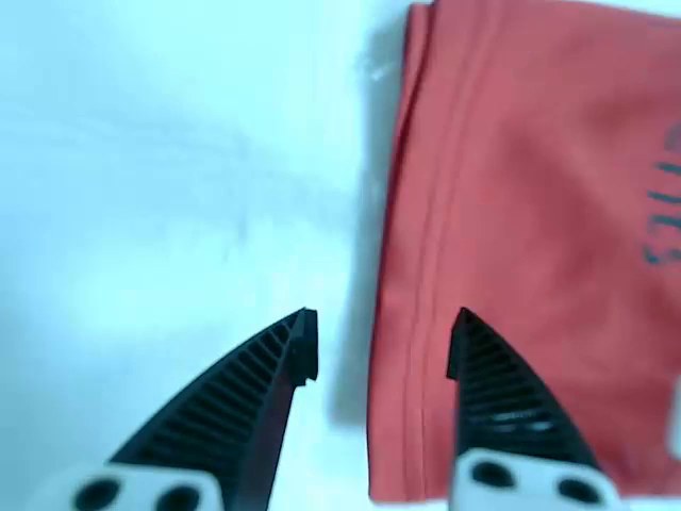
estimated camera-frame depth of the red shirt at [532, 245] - 15.4 cm.
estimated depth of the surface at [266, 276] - 16.1 cm.
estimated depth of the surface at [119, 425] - 17.4 cm.
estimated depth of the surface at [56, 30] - 15.0 cm.
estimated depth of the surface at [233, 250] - 16.0 cm.
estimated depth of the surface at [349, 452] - 17.3 cm.
